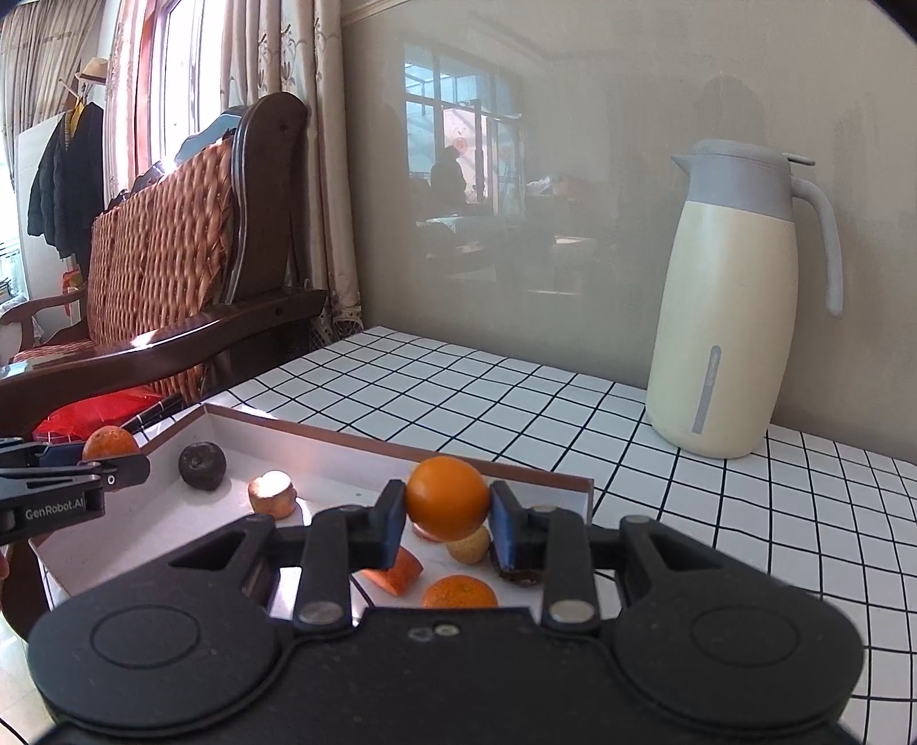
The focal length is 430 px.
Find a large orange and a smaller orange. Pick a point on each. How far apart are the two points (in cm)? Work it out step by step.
Large orange: at (447, 500), depth ≈ 12.7 cm
Smaller orange: at (459, 591), depth ≈ 19.2 cm
Gap across the image ≈ 6.4 cm
Depth gap = 19.2 - 12.7 = 6.5 cm
Distance = sqrt(gap across the image^2 + depth gap^2) = sqrt(6.4^2 + 6.5^2) = 9.1 cm
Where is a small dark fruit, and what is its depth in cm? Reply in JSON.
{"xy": [202, 461], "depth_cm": 29.8}
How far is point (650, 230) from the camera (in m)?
0.406
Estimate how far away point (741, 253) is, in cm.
25.7
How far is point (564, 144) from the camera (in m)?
0.423
